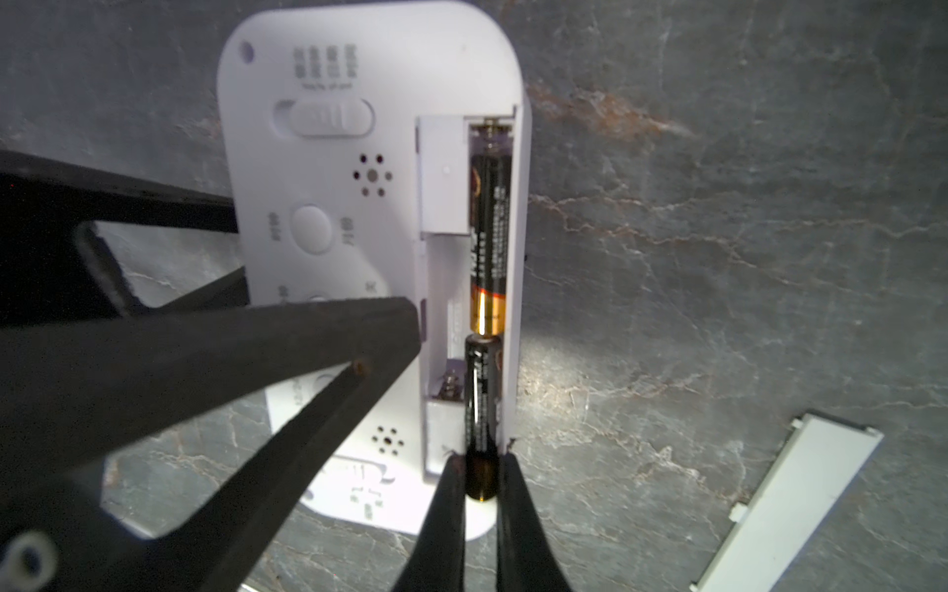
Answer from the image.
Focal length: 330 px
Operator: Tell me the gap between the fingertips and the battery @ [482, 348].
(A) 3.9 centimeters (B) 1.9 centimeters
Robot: (A)
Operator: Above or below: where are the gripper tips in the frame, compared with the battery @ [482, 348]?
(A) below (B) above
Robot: (A)
